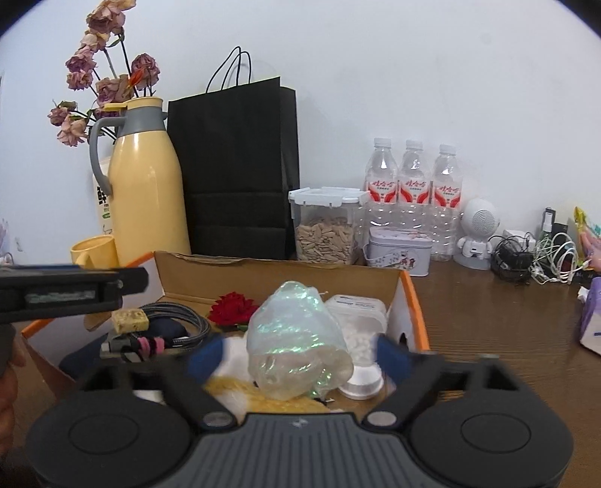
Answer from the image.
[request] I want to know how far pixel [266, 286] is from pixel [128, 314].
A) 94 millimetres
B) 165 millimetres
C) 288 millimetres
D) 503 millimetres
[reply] B) 165 millimetres
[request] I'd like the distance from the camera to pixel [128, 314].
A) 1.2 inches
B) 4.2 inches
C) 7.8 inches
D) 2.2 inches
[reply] C) 7.8 inches
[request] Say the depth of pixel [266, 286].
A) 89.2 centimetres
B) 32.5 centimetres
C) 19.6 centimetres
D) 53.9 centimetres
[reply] B) 32.5 centimetres
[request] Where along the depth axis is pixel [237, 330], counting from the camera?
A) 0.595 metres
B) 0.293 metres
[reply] B) 0.293 metres
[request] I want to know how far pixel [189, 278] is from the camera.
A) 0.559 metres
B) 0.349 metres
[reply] B) 0.349 metres
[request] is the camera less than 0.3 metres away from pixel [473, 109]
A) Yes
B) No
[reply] B) No
